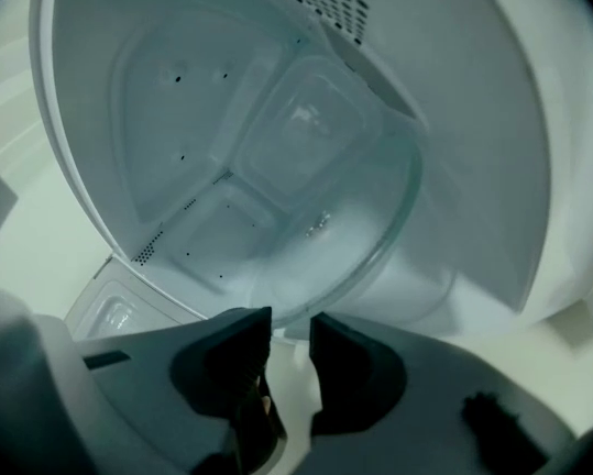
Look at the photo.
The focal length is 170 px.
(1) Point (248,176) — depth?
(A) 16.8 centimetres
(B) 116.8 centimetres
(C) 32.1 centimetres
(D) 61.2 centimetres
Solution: C
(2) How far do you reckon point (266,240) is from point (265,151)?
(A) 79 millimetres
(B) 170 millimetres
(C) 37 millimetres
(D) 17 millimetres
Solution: B
